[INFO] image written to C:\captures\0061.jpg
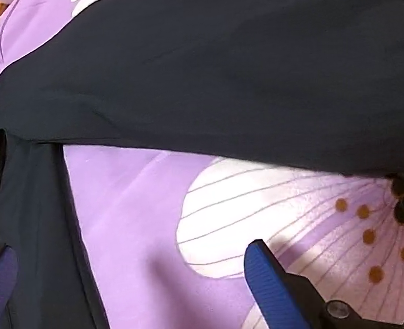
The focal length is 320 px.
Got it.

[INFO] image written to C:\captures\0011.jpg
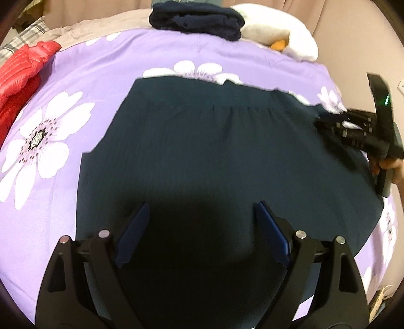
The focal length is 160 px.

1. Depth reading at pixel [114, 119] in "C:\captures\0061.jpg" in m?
~0.196 m
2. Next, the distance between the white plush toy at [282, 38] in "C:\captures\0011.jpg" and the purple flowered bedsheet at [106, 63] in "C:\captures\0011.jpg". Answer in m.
~0.664 m
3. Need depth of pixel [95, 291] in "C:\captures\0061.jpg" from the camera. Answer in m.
~0.169 m
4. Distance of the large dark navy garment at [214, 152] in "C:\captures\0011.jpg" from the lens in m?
~0.160 m
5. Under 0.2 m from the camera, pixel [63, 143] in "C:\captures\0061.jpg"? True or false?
false
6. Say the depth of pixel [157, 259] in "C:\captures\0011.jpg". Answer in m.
~0.098 m
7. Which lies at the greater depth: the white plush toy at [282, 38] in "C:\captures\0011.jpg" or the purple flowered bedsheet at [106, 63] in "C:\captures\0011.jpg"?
the white plush toy
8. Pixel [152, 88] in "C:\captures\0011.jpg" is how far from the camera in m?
~0.205 m
